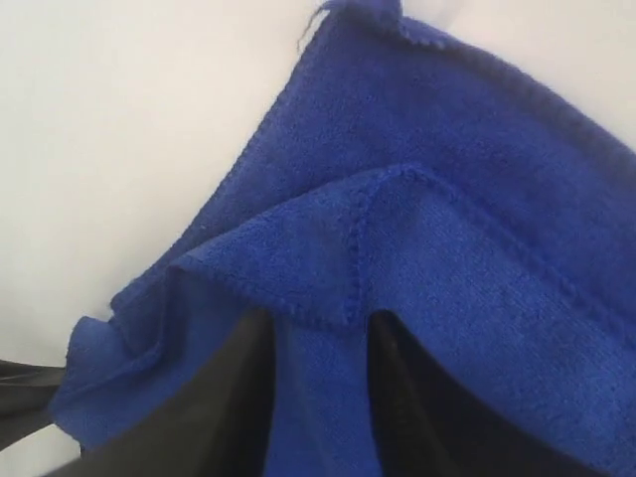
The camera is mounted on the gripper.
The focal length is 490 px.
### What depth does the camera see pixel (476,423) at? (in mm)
72 mm

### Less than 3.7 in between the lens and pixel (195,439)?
yes

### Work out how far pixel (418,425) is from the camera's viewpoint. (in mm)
71 mm

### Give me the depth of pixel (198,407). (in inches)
3.0 in

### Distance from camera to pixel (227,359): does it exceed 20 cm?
no

